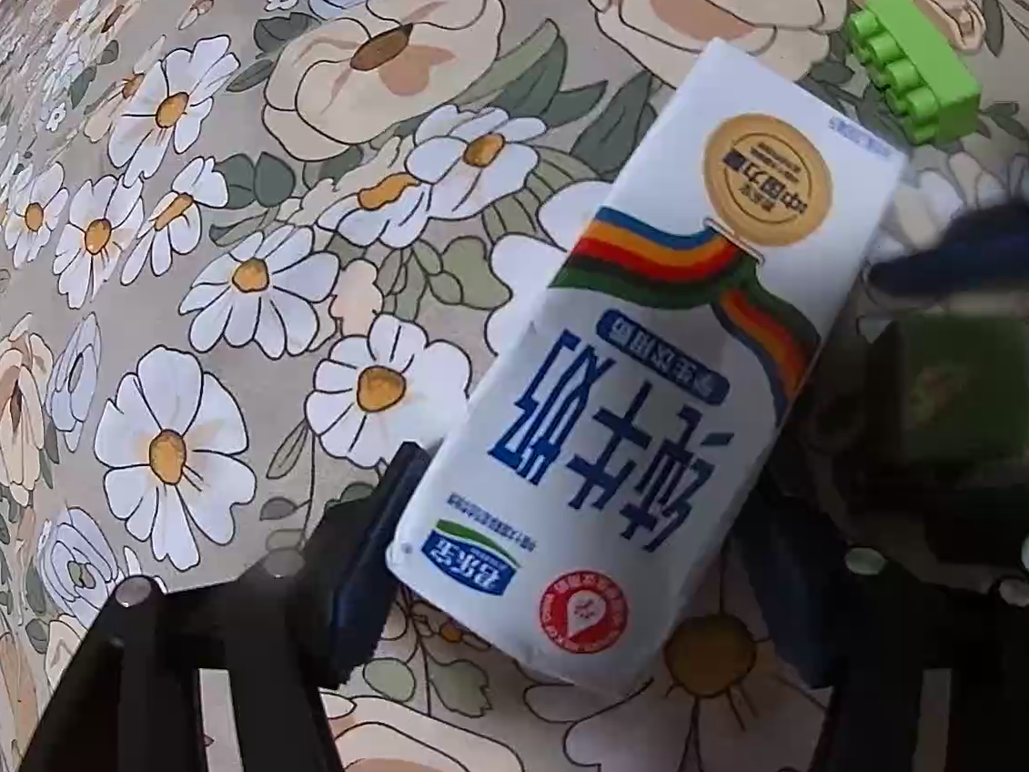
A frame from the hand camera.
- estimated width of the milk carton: 0.05 m
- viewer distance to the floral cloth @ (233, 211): 0.15 m
